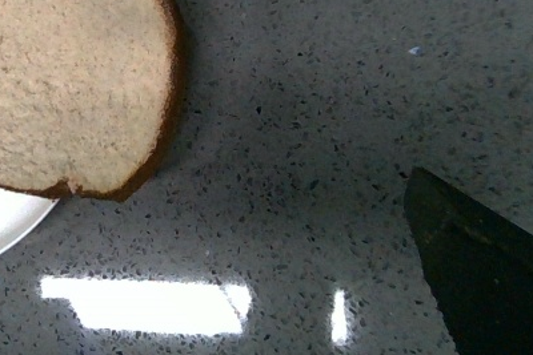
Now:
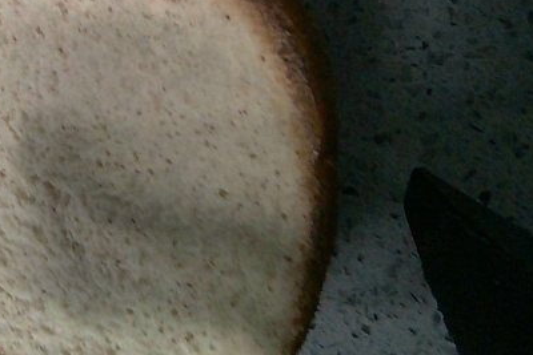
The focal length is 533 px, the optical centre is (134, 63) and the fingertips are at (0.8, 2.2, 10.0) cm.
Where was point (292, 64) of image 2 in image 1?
[166, 8]
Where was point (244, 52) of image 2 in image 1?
[148, 6]
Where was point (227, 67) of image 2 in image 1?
[140, 13]
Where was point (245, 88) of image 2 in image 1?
[147, 21]
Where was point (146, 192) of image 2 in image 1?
[98, 75]
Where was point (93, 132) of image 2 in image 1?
[75, 50]
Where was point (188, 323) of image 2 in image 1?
[113, 136]
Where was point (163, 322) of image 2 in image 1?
[100, 138]
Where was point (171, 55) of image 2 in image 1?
[116, 11]
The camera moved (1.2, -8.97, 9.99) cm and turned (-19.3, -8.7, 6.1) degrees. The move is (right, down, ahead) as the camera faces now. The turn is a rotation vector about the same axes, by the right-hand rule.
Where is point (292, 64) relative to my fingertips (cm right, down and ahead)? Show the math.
In image 1: (166, 8)
Lens distortion: small
With the camera's turn undone = (166, 8) rotated by (19.3, 8.7, -6.1) degrees = (240, -200)
Shift in y = -200 - 64 = -264 px
Pixels from centre = -200 - 63 = -263 px
Depth = (focal length * move down - pixels from centre * move ahead) / shift = (533 * (-8.97) - (-263) * 9.99) / (-264) = (-4781.01 - (-2627.37)) / (-264) = -2153.64 / (-264) = 8.2 cm
Right of the camera = (x - centre x) * depth / focal length = (292 - 134) * 8.2 / 533 = 2.4 cm
Down from the camera = (y - centre y) * depth / focal length = (64 - 63) * 8.2 / 533 = 0.0 cm
Offset = (right, down, depth) - fingertips = (2.4, 0.0, 8.2) - (0.8, 2.2, 10.0) = (1.6, -2.2, -1.8) cm
Would the fingertips close on that exact spot? no
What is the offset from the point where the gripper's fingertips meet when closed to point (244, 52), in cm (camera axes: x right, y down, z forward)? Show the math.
In image 1: (148, 6)
Lens distortion: small
With the camera's turn undone = (148, 6) rotated by (19.3, 8.7, -6.1) degrees = (219, -199)
Shift in y = -199 - 52 = -251 px
Pixels from centre = -199 - 63 = -262 px
Depth = (focal length * move down - pixels from centre * move ahead) / shift = (533 * (-8.97) - (-262) * 9.99) / (-251) = (-4781.01 - (-2617.38)) / (-251) = -2163.63 / (-251) = 8.6 cm
Right of the camera = (x - centre x) * depth / focal length = (244 - 134) * 8.6 / 533 = 1.8 cm
Down from the camera = (y - centre y) * depth / focal length = (52 - 63) * 8.6 / 533 = -0.2 cm
Offset = (right, down, depth) - fingertips = (1.8, -0.2, 8.6) - (0.8, 2.2, 10.0) = (1.0, -2.4, -1.4) cm
Would the fingertips close on that exact spot? no
